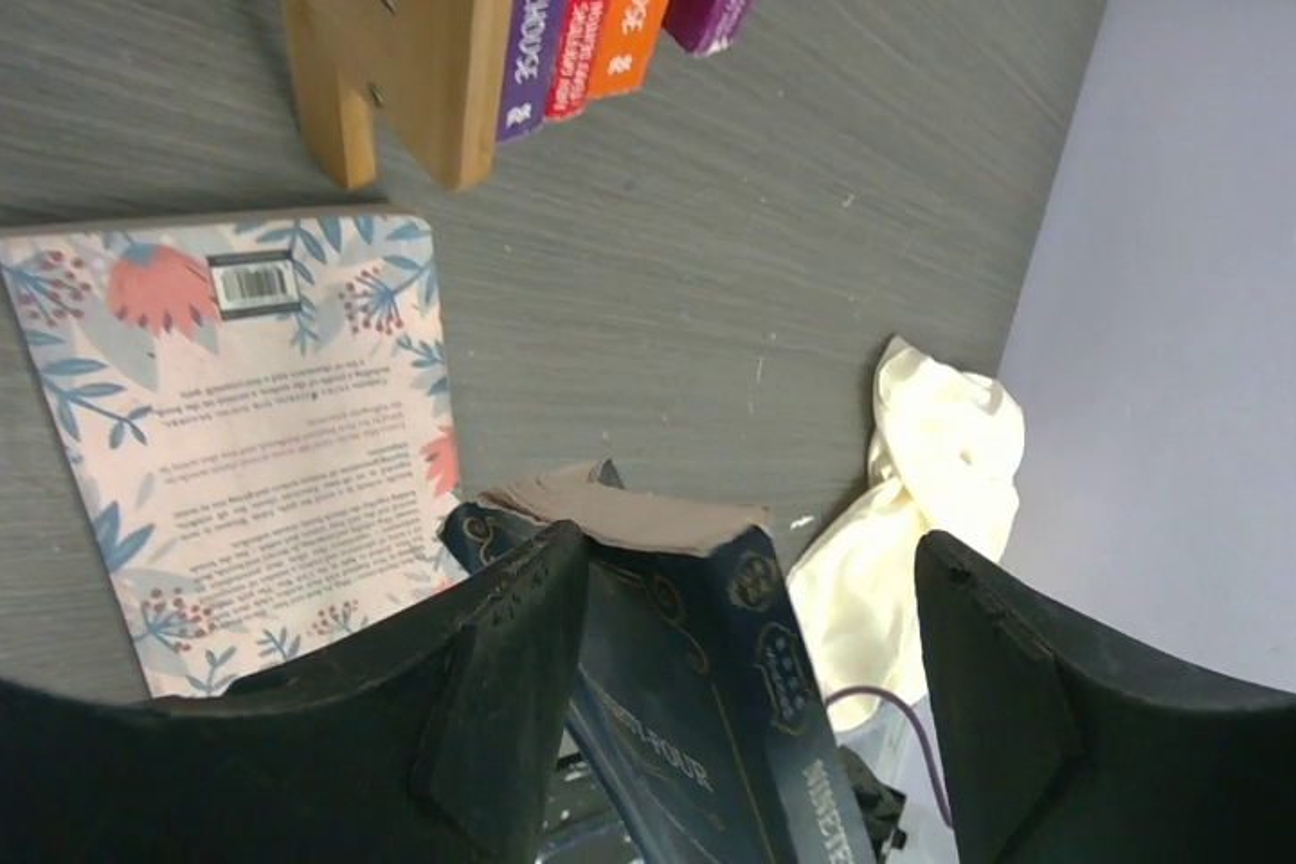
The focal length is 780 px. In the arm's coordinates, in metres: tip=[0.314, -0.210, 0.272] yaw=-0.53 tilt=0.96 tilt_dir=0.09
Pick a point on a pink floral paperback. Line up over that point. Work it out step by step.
Pink floral paperback: pixel (234, 341)
Where the gripper would land: (290, 337)
Gap right in the picture ≈ -0.017 m
Gap up in the picture ≈ 0.002 m
Picture right, in the arm's axes = (cos(yaw), sin(yaw)) = (cos(-0.53), sin(-0.53)) = (0.863, -0.506)
Picture up, in the arm's axes = (-sin(yaw), cos(yaw)) = (0.506, 0.863)
Move = gap right · picture right + gap up · picture up = -0.017 · (0.863, -0.506) + 0.002 · (0.506, 0.863) = (-0.014, 0.010) m
New position = tip + move = (0.314, -0.210) + (-0.014, 0.010) = (0.300, -0.200) m
Length of the move = √((-0.014)² + 0.010²) = 0.017 m
Lined up already (within 0.02 m)? 0.017 < 0.02, so yes
